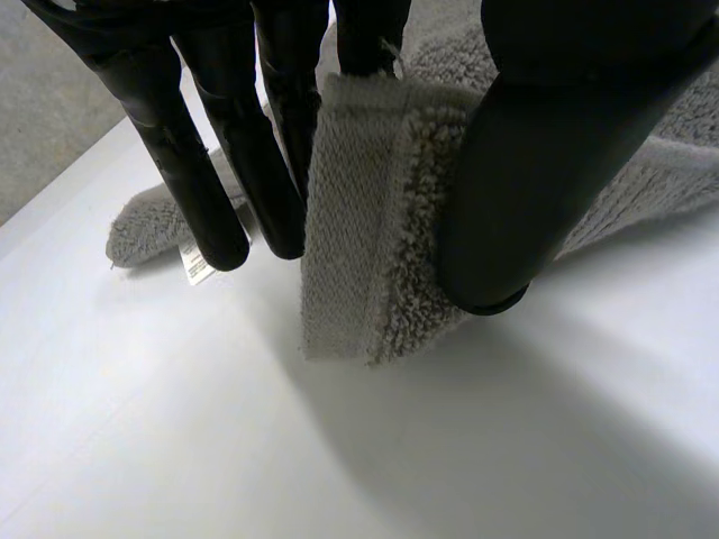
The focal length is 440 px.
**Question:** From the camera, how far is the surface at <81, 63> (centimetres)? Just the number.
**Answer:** 58.3

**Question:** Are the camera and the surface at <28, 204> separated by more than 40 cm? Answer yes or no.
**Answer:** Yes.

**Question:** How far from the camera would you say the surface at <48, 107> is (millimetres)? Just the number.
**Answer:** 584

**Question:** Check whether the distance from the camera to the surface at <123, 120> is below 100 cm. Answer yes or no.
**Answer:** Yes.

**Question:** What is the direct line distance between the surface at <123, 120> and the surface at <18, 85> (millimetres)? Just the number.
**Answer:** 120

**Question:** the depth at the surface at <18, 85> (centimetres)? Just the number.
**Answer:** 55.9

